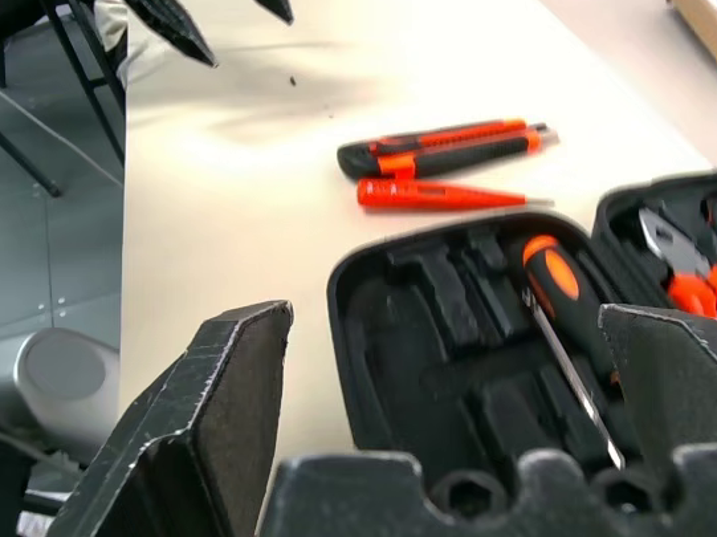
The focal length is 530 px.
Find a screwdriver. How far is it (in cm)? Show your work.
Pixel: (402, 194)
Opposite edges: (358, 194), (522, 194)
Size in the image = 522 − 358 = 164 px
Physical size ≈ 9.9 cm
Distance from the camera = focal length × physical size / size in the image = 530 × 9.9 / 164 = 32.0 cm
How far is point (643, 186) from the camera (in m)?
0.288
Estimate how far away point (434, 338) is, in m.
0.245
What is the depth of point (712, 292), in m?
0.246
